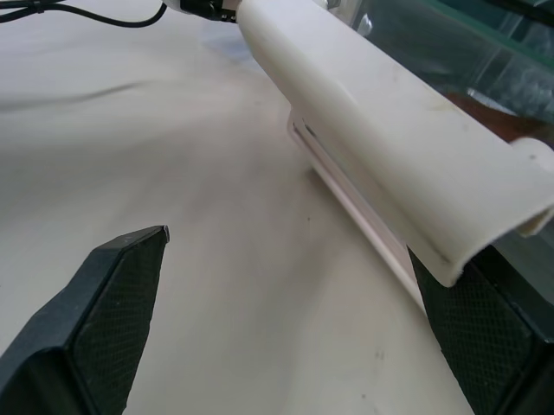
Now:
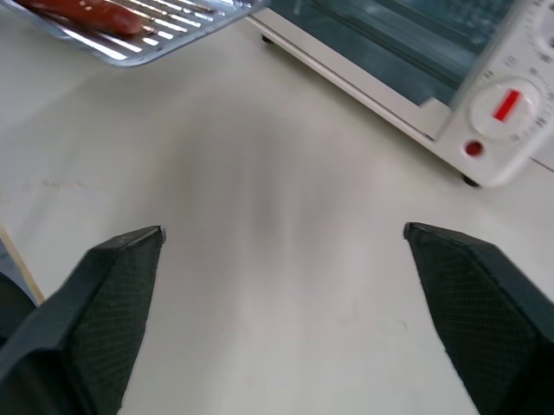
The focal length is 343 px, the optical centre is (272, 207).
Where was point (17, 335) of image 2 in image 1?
on the gripper
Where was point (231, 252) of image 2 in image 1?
out of view
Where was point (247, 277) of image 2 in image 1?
out of view
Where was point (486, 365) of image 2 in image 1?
on the gripper
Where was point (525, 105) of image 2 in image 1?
out of view
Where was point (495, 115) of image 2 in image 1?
out of view
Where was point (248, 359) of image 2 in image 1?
out of view
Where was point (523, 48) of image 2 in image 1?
out of view
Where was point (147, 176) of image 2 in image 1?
hidden
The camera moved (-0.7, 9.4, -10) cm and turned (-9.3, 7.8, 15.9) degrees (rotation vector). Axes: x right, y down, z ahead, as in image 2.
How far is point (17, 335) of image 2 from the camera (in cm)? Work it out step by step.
Match in image 1: it moves with the camera, so can't triangulate
Depth ≈ 5.7 cm
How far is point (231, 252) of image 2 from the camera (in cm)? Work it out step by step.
Match in image 1: out of view, so can't triangulate
Depth ≈ 22.7 cm
